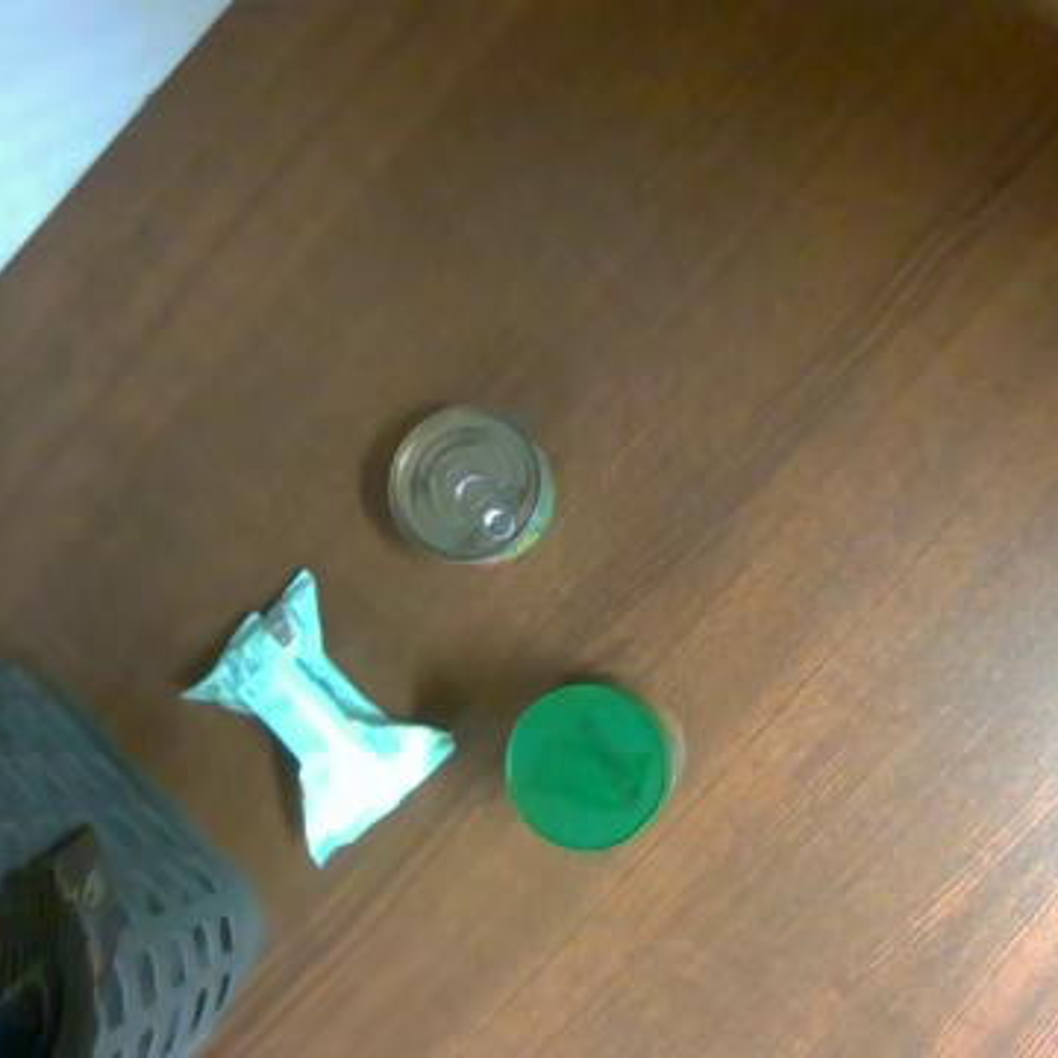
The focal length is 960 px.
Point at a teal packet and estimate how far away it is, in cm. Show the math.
Location: (365, 753)
Opposite edges: (238, 630), (391, 809)
Size in the image = sqrt((391 - 238)**2 + (809 - 630)**2) = 235 px
Real size ~ 11.4 cm
Depth = focal length * real size / size in the image = 960 * 11.4 / 235 = 46.6 cm
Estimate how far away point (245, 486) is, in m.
0.509
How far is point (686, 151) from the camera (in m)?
0.496
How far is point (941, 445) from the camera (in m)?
0.456
